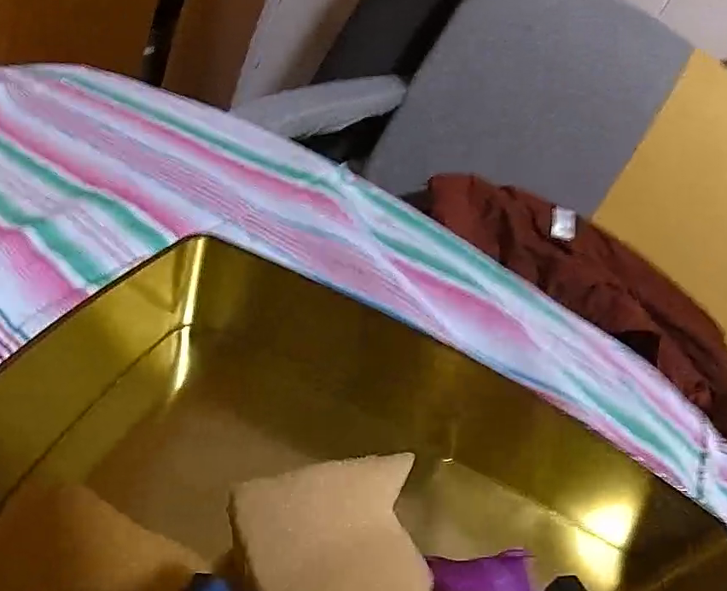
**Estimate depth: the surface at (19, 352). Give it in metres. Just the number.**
0.132

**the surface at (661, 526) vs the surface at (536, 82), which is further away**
surface at (536, 82)

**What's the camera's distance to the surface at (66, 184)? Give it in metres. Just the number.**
0.301

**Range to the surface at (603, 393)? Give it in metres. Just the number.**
0.305

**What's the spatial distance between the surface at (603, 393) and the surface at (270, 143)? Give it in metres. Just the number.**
0.314

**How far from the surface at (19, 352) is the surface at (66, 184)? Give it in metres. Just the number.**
0.212

